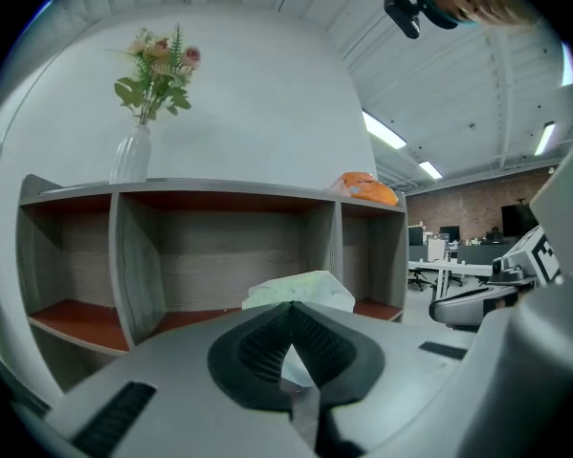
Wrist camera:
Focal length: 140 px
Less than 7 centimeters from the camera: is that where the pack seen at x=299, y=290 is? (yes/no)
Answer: No
